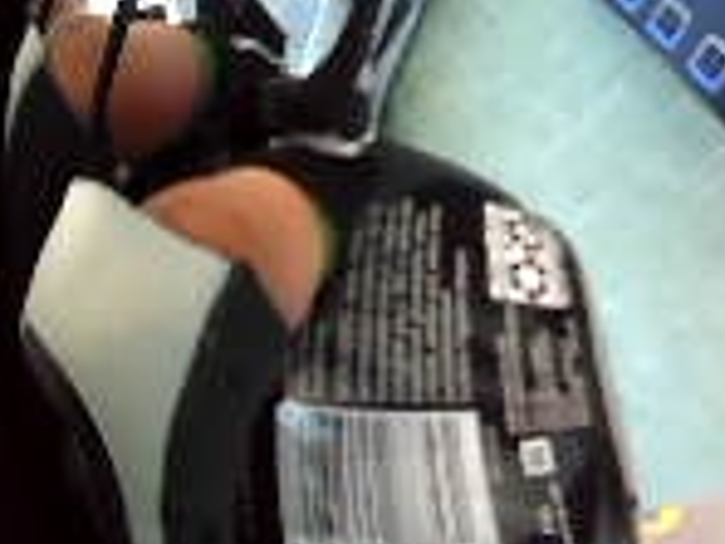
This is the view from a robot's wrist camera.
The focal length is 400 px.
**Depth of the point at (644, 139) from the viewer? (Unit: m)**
0.107

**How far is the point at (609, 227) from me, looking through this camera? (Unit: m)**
0.131

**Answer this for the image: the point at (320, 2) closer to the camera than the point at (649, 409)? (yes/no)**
no

